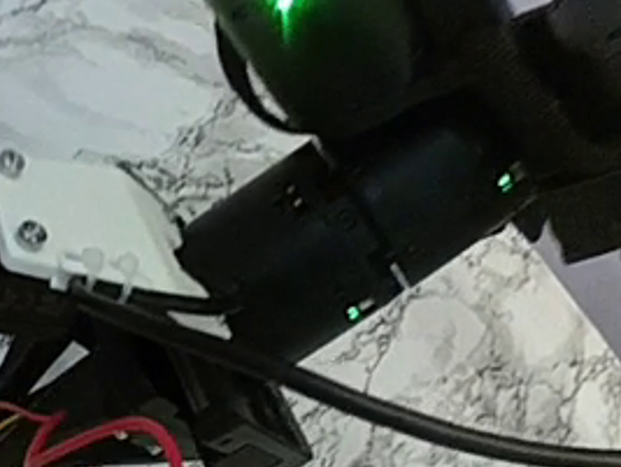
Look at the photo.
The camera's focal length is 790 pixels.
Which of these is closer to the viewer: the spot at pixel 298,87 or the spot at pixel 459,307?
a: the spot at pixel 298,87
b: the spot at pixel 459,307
a
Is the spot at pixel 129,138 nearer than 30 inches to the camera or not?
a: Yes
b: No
a
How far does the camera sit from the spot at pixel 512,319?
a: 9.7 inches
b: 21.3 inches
b
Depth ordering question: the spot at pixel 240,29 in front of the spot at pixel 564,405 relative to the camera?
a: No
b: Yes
b
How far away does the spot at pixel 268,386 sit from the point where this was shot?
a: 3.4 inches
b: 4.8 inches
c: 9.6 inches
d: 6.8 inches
c
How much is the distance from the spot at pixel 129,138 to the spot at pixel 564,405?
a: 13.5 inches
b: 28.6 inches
a
